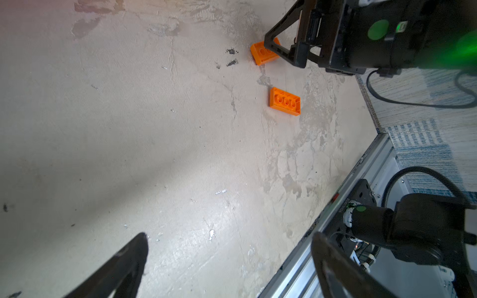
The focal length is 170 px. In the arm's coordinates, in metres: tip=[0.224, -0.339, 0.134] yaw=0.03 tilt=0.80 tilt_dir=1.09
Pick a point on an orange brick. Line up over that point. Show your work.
Orange brick: at (284, 101)
Where the gripper would land: (181, 209)
Gap right in the picture ≈ 0.162 m
Gap up in the picture ≈ 0.155 m
Picture right, in the arm's axes = (cos(yaw), sin(yaw)) = (cos(0.03), sin(0.03)) = (1.000, 0.030)
Picture up, in the arm's axes = (-sin(yaw), cos(yaw)) = (-0.030, 1.000)
Move = gap right · picture right + gap up · picture up = 0.162 · (1.000, 0.030) + 0.155 · (-0.030, 1.000) = (0.157, 0.160) m
Goal = tip + move = (0.224, -0.339) + (0.157, 0.160) = (0.381, -0.179) m
Length of the move = √(0.157² + 0.160²) = 0.224 m
Lined up before moving (within 0.02 m)? 0.224 ≥ 0.02, so no
